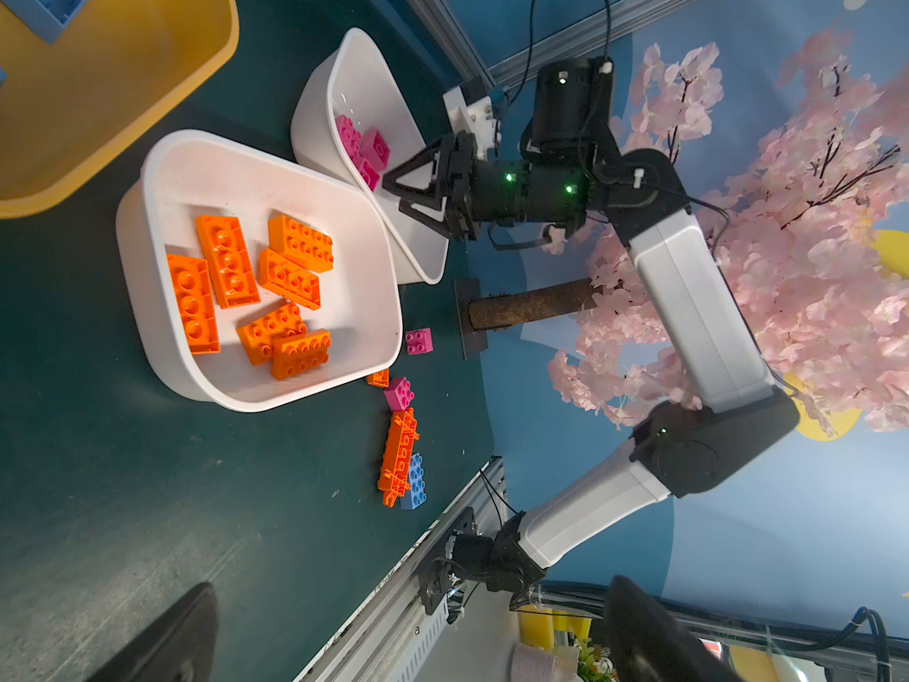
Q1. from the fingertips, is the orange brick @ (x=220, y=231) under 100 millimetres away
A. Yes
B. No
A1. B

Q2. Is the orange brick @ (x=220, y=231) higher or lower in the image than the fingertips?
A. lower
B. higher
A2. B

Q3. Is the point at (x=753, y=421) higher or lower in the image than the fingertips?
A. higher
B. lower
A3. A

